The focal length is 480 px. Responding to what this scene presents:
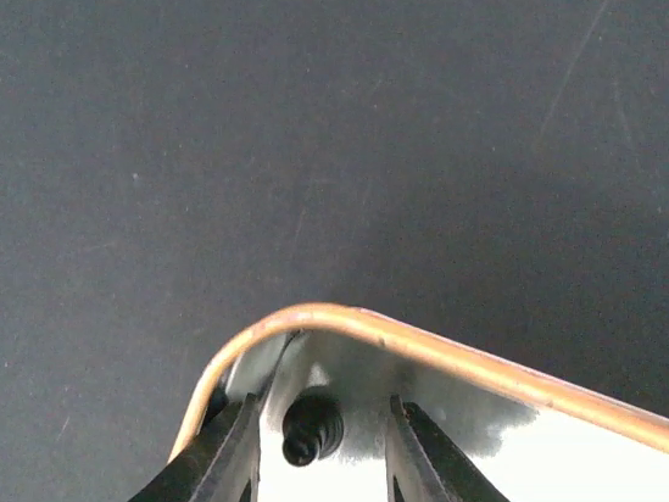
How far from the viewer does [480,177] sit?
0.432 ft

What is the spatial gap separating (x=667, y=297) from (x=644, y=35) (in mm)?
70

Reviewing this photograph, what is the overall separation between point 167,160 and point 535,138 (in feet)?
0.35

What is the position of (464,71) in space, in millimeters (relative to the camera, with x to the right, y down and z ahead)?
(37, -51, 137)

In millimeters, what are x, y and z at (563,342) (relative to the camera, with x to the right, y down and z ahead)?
(58, 23, 121)

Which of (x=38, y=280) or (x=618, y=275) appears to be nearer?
(x=618, y=275)

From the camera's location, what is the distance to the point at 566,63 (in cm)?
13.3

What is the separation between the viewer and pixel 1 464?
14.0cm

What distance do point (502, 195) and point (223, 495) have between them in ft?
0.33

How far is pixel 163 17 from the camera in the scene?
156 millimetres

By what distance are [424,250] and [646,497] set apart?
78mm

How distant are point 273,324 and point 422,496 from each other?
33mm

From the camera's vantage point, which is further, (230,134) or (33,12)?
(33,12)

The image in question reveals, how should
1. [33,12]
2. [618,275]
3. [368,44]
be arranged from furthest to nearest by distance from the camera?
[33,12] > [368,44] > [618,275]

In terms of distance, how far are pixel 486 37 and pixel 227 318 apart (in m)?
0.11

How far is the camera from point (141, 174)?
0.15 m

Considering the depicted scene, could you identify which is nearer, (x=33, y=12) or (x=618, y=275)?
(x=618, y=275)

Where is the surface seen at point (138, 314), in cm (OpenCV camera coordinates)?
(-5.8, 1.9, 14.0)

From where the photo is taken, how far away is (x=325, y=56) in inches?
5.69

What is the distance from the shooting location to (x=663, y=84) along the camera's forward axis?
0.420 feet

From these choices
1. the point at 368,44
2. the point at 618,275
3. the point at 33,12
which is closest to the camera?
the point at 618,275

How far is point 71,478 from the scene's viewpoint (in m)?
0.14

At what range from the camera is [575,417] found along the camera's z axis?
0.222 feet
